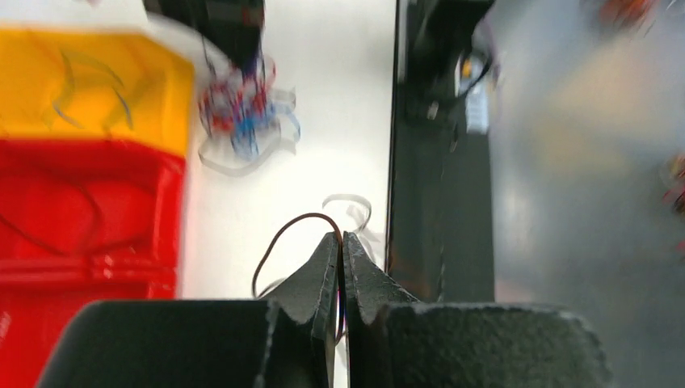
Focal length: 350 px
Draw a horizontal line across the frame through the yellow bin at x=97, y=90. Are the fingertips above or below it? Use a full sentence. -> The fingertips appear below the yellow bin at x=97, y=90 in the frame.
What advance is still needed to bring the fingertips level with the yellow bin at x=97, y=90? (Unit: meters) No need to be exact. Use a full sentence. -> The forward offset of the yellow bin at x=97, y=90 from the gripper's fingertips along the gripper's axis is 0.28 meters.
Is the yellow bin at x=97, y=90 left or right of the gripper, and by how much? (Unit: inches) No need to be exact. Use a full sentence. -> Seen from the wrist camera, the yellow bin at x=97, y=90 is offset from the fingertips by 12 inches to the left.
